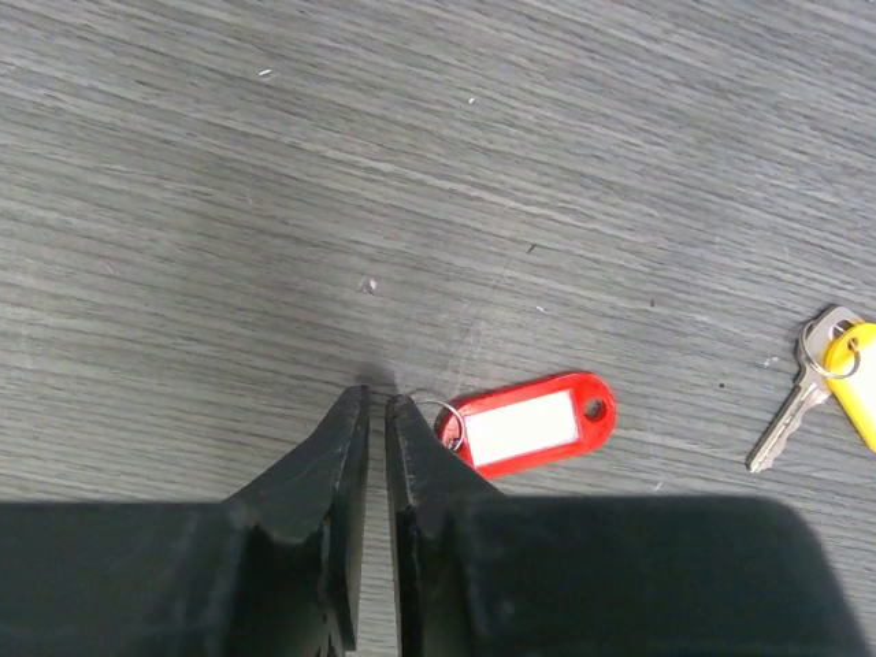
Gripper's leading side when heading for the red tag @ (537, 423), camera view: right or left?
Right.
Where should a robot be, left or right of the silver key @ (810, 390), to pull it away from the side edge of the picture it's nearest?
Left.
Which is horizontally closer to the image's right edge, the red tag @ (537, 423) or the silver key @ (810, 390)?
The silver key.
